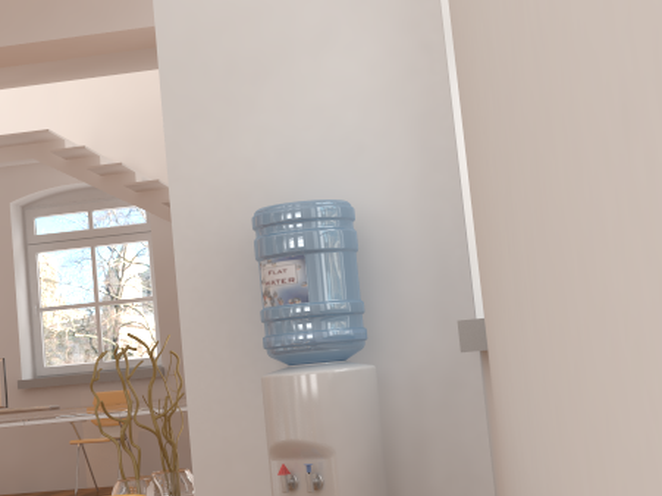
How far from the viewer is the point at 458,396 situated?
4.90 m

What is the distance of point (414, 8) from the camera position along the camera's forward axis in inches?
198

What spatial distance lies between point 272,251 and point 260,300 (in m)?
0.45

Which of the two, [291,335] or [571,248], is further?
[291,335]

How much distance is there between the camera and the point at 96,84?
11.8 m

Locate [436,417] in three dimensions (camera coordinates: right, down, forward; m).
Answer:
(0.39, 0.63, 4.90)

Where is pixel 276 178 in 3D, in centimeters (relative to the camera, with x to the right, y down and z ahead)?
(-21, -27, 503)

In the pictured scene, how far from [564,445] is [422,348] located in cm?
394

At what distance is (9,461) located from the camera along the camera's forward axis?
38.0ft

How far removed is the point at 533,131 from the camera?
949mm

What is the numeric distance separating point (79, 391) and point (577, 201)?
11196mm

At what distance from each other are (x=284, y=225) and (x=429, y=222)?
2.15ft

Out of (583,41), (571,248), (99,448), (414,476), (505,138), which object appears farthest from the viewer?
(99,448)

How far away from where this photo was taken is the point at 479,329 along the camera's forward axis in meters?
3.30

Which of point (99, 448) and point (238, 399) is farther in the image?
point (99, 448)

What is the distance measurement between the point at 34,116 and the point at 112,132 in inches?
30.0

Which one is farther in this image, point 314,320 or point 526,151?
point 314,320

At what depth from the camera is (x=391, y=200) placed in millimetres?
4980

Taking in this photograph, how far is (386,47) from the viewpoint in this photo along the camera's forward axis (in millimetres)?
5027

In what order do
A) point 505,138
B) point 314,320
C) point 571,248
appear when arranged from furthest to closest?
point 314,320
point 505,138
point 571,248

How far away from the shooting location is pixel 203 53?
509cm

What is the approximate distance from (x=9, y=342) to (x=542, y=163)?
36.8 ft

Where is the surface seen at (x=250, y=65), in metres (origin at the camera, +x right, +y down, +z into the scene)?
(-0.32, -0.72, 5.07)
